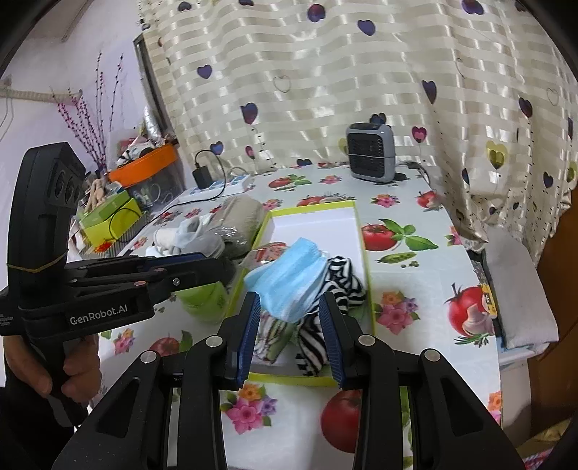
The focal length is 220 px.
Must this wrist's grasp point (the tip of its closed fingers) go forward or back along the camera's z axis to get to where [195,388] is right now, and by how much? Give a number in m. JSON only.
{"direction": "back", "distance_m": 0.076}

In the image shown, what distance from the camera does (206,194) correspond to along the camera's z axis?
0.64m

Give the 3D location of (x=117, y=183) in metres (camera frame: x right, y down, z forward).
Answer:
(-0.653, -0.230, 0.650)

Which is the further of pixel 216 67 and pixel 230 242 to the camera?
pixel 216 67

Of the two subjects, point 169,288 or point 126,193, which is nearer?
point 169,288

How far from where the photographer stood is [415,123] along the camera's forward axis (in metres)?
0.47

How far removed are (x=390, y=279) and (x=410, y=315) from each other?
5.8 centimetres

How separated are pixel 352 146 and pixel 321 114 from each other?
162 mm

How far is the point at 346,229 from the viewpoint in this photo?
0.35 metres

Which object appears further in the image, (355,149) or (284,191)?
(284,191)

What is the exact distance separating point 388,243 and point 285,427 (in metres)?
0.27

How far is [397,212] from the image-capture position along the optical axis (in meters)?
0.36

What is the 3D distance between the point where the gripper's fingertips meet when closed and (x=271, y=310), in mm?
68

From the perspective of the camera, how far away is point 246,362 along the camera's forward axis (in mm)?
78

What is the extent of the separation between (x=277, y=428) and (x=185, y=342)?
6.47 inches

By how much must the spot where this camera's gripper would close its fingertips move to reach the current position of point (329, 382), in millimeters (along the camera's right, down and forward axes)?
(35, 84, 33)

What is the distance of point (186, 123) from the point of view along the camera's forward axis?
2.073 ft

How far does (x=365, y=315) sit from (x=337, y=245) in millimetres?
134

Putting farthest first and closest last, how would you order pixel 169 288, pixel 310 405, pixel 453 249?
pixel 453 249 > pixel 310 405 > pixel 169 288

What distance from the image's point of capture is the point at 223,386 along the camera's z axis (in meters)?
0.07

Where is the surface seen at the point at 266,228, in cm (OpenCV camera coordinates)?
(-3.6, -2.4, 37.1)

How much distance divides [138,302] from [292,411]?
16.3 centimetres

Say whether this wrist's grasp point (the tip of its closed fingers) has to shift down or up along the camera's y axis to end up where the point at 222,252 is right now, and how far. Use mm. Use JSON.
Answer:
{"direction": "up", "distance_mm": 23}

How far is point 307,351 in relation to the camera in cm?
17.0

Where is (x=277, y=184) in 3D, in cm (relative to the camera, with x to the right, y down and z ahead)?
(-2.8, -15.9, 59.2)

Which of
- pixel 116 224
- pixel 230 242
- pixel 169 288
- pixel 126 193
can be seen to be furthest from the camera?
pixel 126 193

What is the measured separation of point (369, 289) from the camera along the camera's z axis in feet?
0.70
